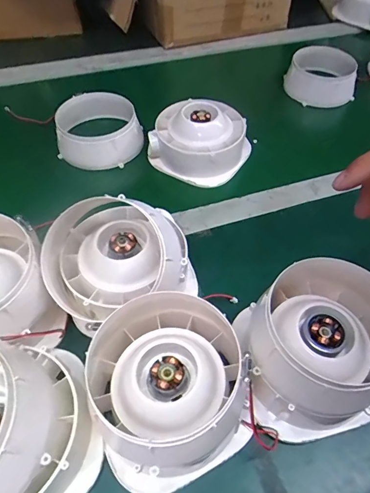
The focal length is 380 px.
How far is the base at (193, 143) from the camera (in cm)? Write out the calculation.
Edge pixels: (148, 146), (251, 146)
Actual size ≈ 15.3 cm
Apparent size = 251 − 148 = 103 px
Depth = focal length × actual size ÷ apparent size = 380 × 15.3 ÷ 103 = 56.4 cm
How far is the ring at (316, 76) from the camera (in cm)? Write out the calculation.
Edge pixels: (283, 77), (356, 77)
Actual size ≈ 13.7 cm
Apparent size = 356 − 283 = 73 px
Depth = focal length × actual size ÷ apparent size = 380 × 13.7 ÷ 73 = 71.3 cm
